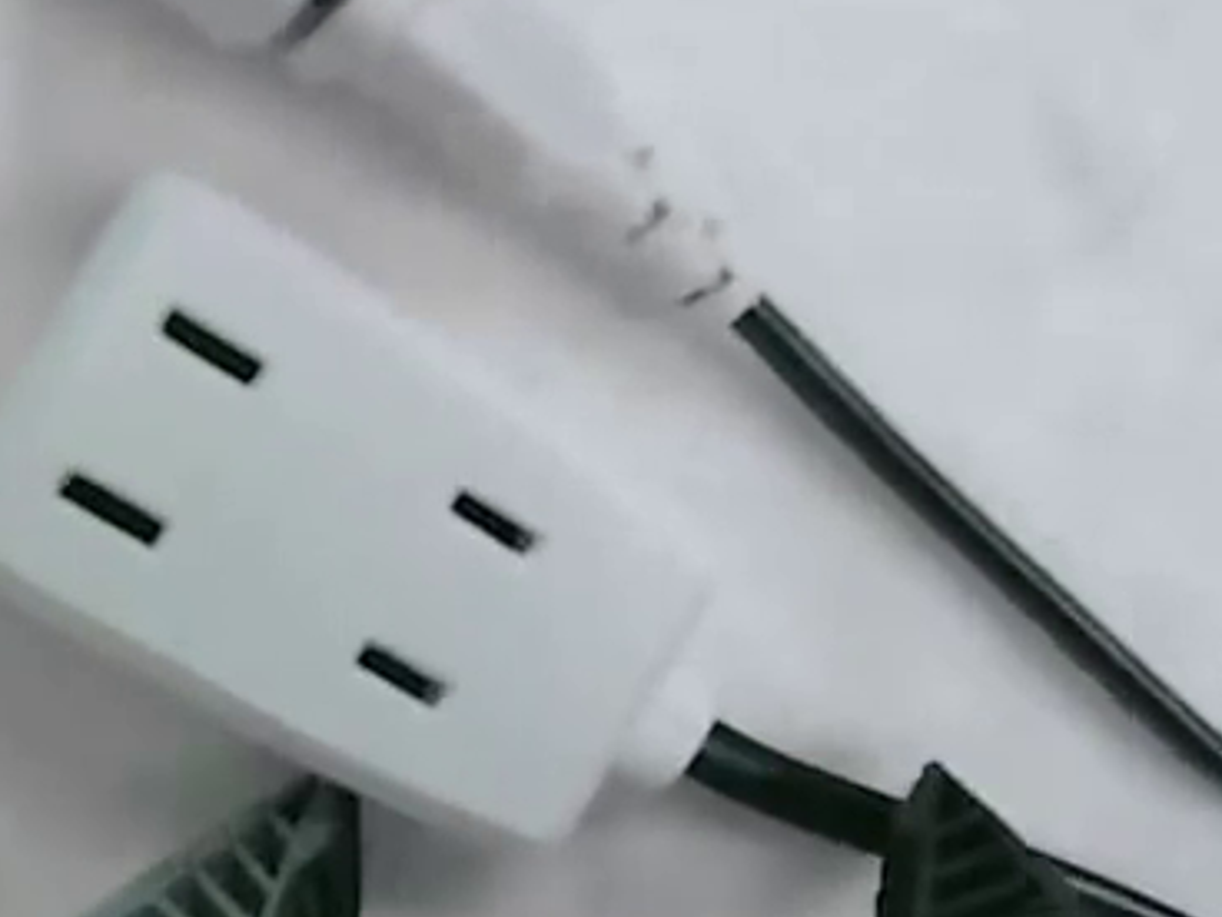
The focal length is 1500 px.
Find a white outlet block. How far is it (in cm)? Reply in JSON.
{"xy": [327, 556], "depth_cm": 9.7}
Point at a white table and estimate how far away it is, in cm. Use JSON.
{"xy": [1173, 41], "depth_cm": 12.2}
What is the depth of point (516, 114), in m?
0.108
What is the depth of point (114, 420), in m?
0.096
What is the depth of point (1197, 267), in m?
0.123
